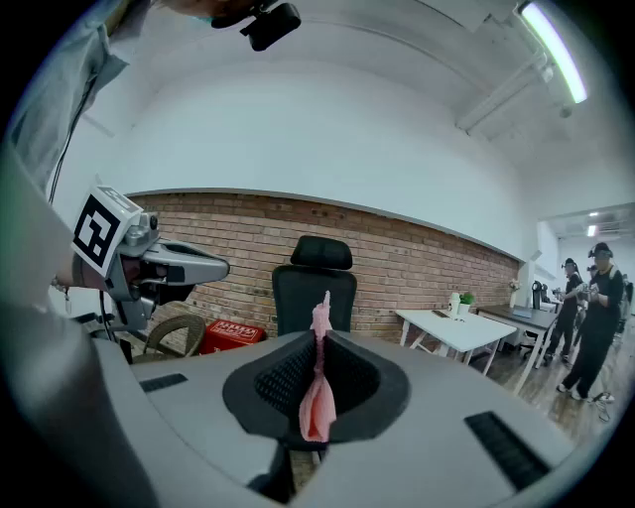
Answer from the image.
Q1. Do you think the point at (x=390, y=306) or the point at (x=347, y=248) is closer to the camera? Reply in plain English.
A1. In the comparison between the point at (x=390, y=306) and the point at (x=347, y=248), the closer to the camera is the point at (x=347, y=248).

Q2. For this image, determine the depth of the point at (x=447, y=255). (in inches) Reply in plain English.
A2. The point at (x=447, y=255) is at a depth of 48.1 in.

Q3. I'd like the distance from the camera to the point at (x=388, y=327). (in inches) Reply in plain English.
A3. Seen from the camera, the point at (x=388, y=327) lies at a depth of 44.7 in.

